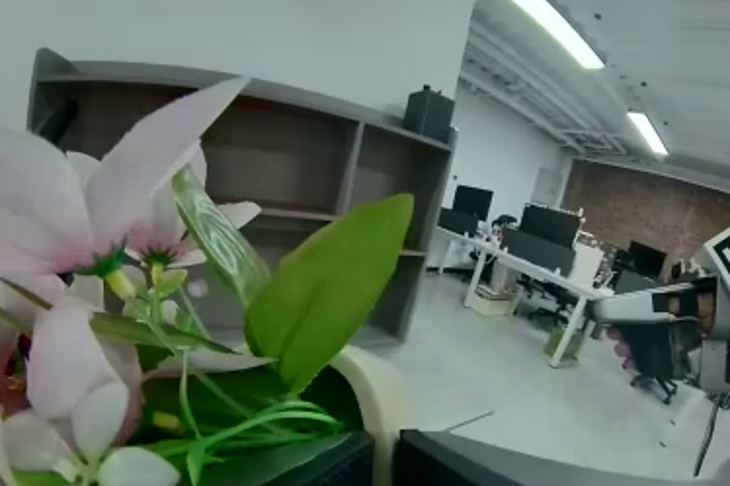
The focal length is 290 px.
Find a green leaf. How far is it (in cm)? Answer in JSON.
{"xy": [324, 291], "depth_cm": 10.2}
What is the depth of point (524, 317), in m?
3.23
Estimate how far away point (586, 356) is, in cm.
258.4
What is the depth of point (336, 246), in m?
0.10
